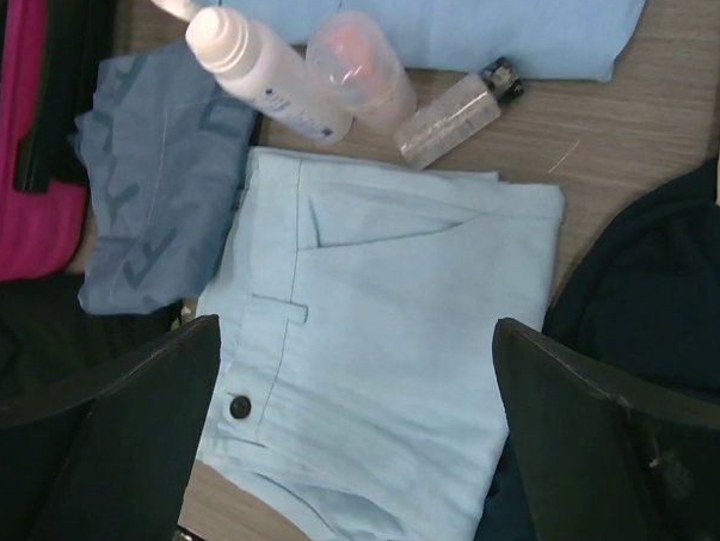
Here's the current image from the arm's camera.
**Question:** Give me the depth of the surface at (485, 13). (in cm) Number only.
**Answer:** 30.5

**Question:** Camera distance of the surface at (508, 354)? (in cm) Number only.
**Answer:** 13.4

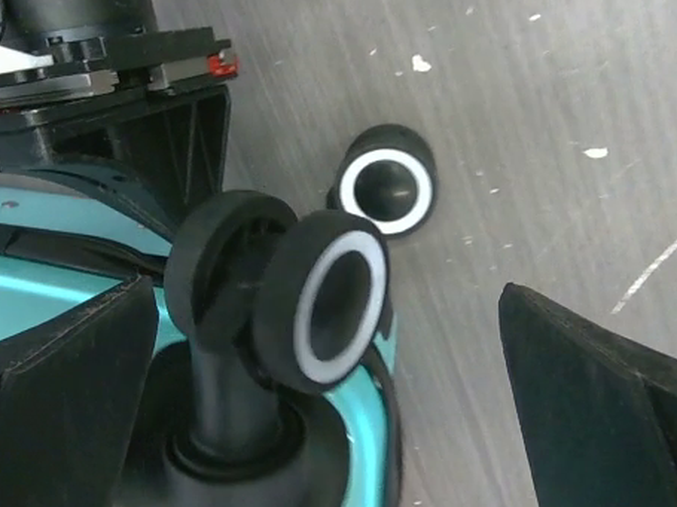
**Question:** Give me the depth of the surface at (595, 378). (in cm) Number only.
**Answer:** 9.5

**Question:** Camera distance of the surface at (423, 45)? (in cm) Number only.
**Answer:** 31.3

